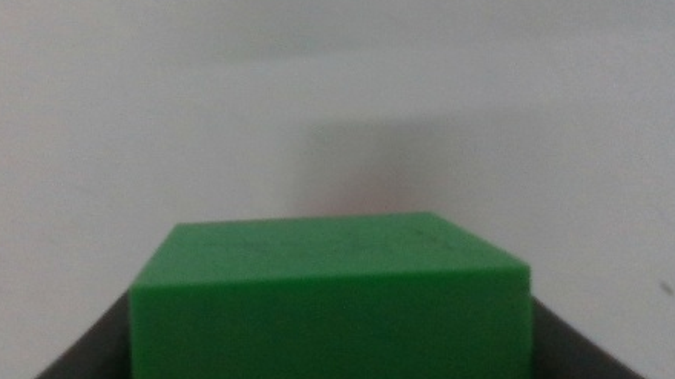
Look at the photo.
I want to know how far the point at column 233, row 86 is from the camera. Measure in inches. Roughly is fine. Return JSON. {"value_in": 10}
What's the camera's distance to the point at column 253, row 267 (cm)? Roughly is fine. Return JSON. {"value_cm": 11}
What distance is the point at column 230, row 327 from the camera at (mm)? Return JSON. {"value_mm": 93}
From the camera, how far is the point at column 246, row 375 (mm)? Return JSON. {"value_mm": 92}
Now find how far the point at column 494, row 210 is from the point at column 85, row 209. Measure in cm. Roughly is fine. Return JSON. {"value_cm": 15}
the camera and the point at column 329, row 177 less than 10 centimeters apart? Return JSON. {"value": false}
